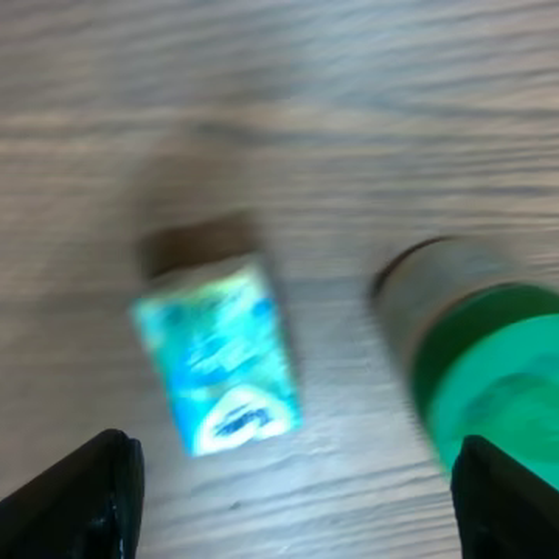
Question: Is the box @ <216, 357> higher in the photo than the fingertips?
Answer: Yes.

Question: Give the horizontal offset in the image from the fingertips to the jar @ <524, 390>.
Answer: The sideways correction needed to align the end effector with the jar @ <524, 390> is 2.6 inches right.

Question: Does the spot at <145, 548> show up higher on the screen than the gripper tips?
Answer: No.

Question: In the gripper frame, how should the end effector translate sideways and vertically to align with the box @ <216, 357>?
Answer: Aligning the claw with the box @ <216, 357> in gripper coordinates takes 1.1 inches left and 1.6 inches down.

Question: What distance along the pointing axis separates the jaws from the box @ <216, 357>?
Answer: Along where the gripper points, the separation between its tips and the box @ <216, 357> is 3.5 inches.

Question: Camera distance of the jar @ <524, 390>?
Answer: The distance from the camera to the jar @ <524, 390> is 5.6 inches.

